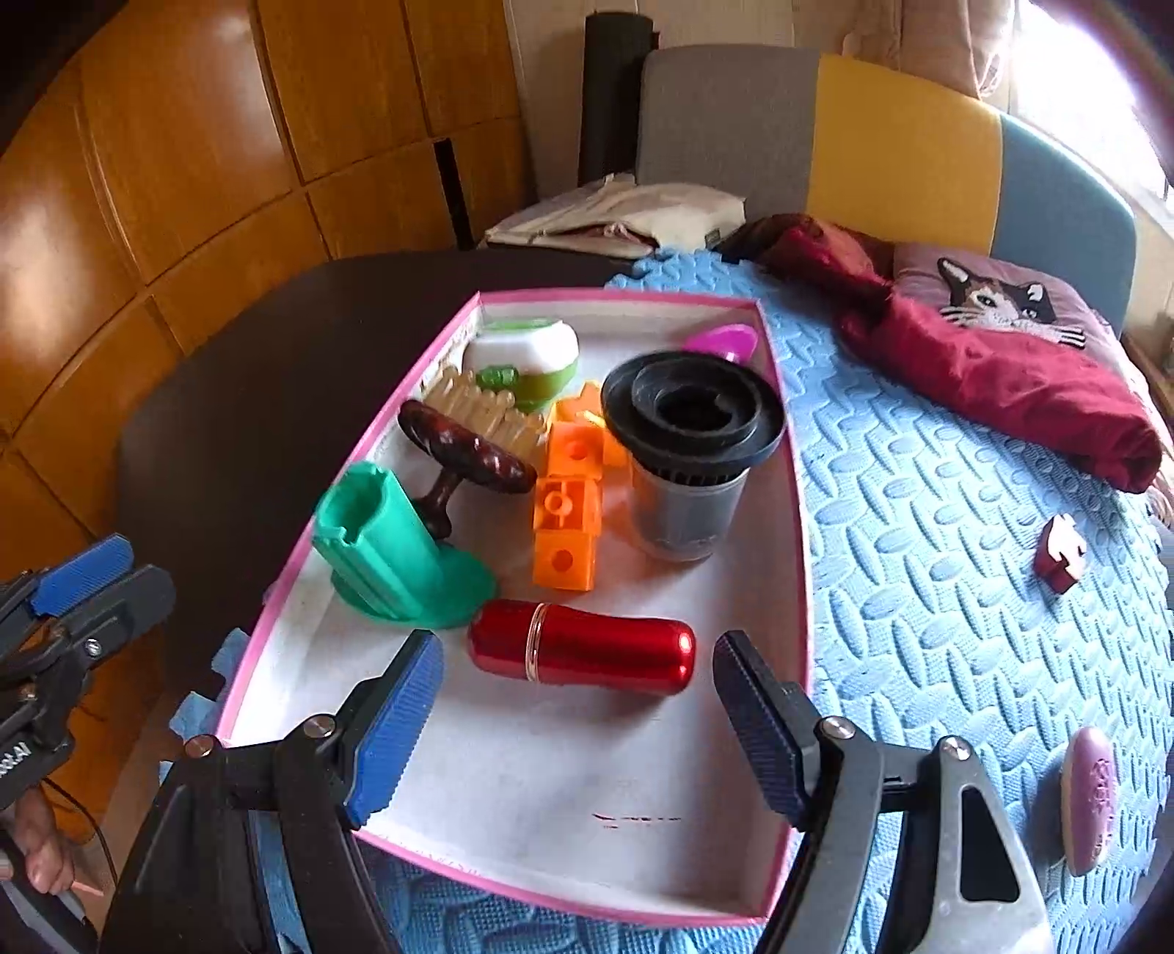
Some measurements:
Q1. How far does the camera sit from the pink tray? (in meters) No need to be exact.
A1. 0.13 m

Q2. gripper aperture needed for the red cylinder? (in meters) No need to be exact.
A2. 0.02 m

Q3. how far away is the red cylinder from the camera in this shot
(in meters) No need to be exact.
A3. 0.13 m

